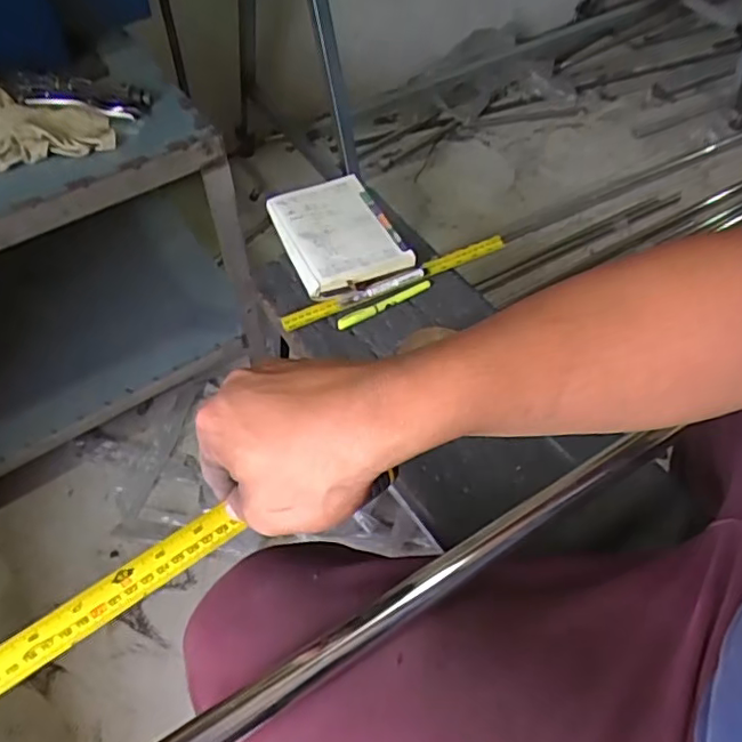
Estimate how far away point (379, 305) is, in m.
0.846
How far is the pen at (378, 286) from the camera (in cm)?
86.5
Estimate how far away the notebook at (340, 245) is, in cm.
91.7
